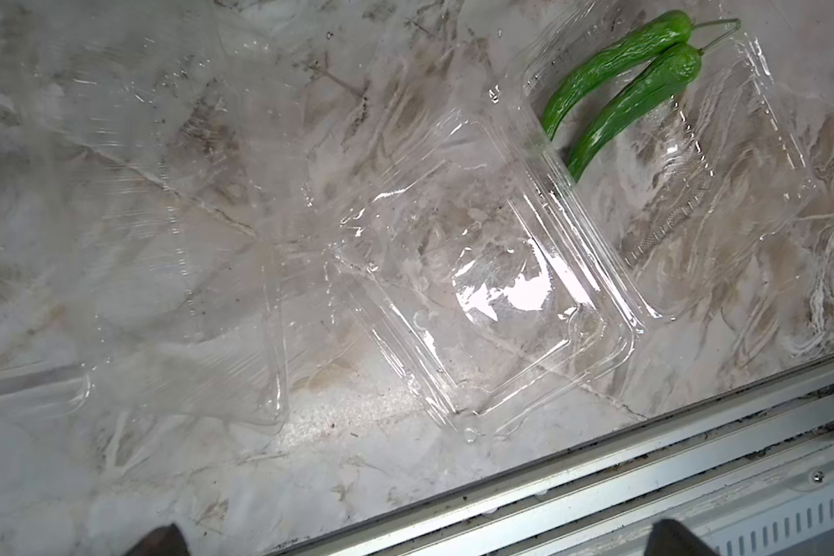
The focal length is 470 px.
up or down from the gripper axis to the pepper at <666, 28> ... Up.
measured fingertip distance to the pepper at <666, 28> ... 29.7 centimetres.
